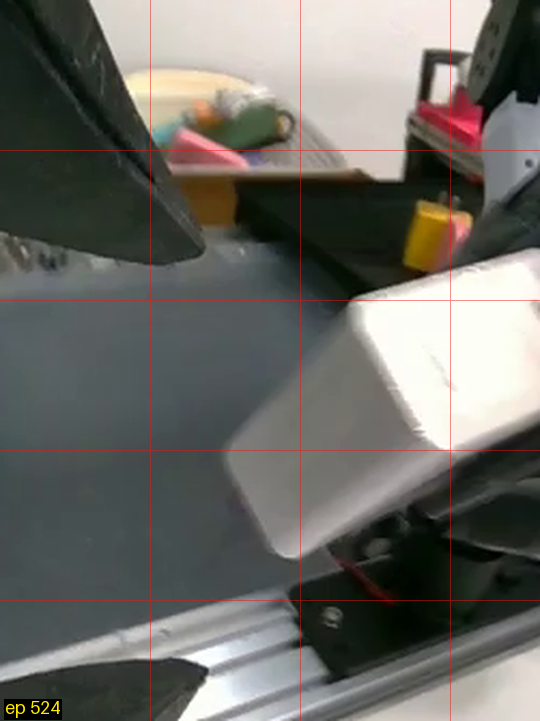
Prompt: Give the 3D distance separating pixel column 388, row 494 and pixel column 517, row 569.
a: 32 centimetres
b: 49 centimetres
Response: b

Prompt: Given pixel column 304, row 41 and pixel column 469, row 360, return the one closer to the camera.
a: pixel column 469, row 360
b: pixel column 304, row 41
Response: a

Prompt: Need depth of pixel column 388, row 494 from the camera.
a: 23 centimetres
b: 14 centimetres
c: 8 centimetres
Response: b

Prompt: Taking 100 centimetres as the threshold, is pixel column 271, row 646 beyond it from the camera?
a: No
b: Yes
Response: a

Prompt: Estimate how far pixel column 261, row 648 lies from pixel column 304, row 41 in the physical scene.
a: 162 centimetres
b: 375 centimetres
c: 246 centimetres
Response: a

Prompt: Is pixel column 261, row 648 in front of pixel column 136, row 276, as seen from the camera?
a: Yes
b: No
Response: a

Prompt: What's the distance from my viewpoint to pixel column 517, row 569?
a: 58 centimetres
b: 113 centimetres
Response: a

